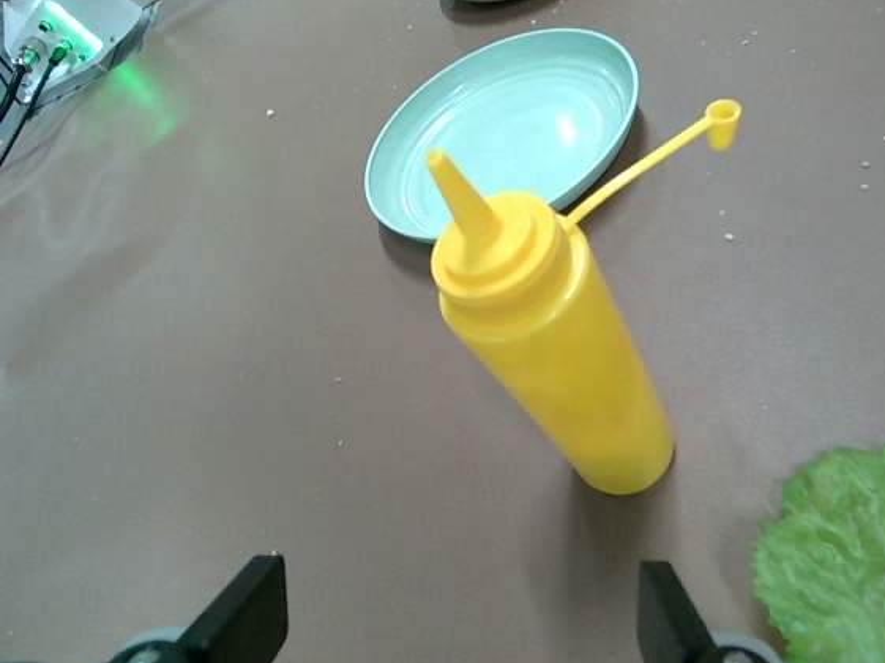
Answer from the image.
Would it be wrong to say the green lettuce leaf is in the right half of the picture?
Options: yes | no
no
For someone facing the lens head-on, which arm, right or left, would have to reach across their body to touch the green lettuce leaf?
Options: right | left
right
